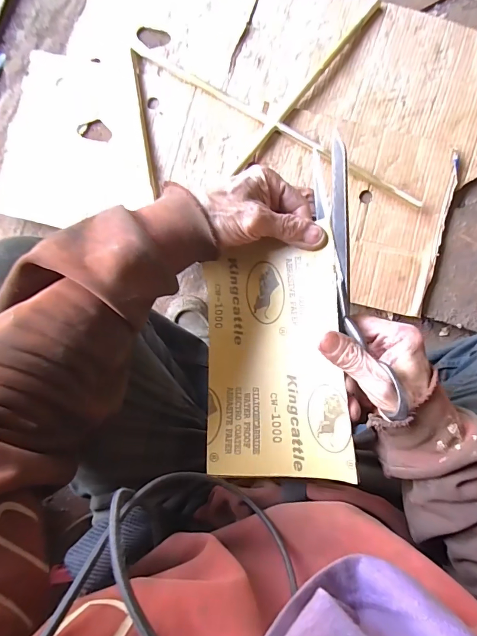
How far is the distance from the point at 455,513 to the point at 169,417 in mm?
270

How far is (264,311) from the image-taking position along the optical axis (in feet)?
1.141

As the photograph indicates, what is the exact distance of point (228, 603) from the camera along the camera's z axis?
0.211 m

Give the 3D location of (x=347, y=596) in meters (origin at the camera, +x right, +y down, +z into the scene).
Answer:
(0.061, 0.156, 0.205)

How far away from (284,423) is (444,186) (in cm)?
53.4

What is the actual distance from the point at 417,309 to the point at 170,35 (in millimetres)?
664

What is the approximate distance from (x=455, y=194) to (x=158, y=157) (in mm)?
529

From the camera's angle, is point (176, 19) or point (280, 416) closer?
point (280, 416)

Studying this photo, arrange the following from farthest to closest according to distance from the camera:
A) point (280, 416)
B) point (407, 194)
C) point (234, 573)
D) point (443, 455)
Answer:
point (407, 194) > point (280, 416) > point (443, 455) > point (234, 573)

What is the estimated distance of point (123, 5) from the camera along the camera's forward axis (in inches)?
26.66

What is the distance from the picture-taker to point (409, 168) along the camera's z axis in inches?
25.14

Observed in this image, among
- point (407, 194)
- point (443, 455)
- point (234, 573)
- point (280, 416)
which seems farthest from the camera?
point (407, 194)

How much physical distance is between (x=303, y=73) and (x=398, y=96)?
0.173 meters

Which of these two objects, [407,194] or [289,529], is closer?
[289,529]

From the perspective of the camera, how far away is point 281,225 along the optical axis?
30.1 cm

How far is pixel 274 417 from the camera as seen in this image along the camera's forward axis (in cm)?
34.1

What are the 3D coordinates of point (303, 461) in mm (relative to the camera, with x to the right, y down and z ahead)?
(58, 129, 328)

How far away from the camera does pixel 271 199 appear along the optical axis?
321 millimetres

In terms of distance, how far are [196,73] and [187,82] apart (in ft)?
0.078

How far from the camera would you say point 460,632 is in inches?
6.77

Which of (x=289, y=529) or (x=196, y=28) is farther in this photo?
(x=196, y=28)

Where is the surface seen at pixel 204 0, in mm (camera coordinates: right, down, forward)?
(-63, -583, 670)

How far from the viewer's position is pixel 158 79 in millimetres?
671
